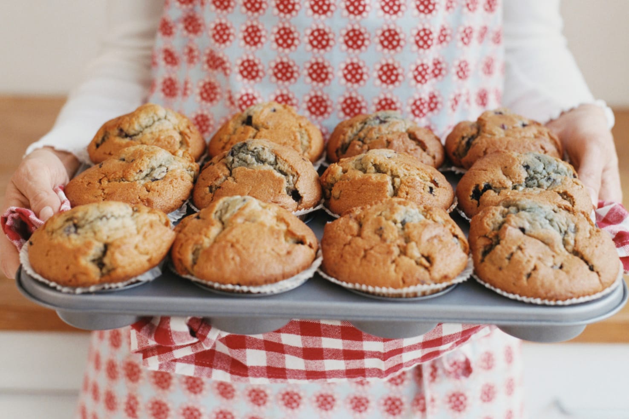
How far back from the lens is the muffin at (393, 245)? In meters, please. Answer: Approximately 0.453 meters
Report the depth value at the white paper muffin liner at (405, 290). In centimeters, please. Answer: Approximately 44.1 centimeters
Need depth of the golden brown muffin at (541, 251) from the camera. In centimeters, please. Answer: Approximately 45.2 centimeters
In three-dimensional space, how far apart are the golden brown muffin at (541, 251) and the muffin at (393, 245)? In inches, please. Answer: Approximately 2.9 inches
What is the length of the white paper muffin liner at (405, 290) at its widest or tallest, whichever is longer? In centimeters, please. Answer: Approximately 7.3 centimeters
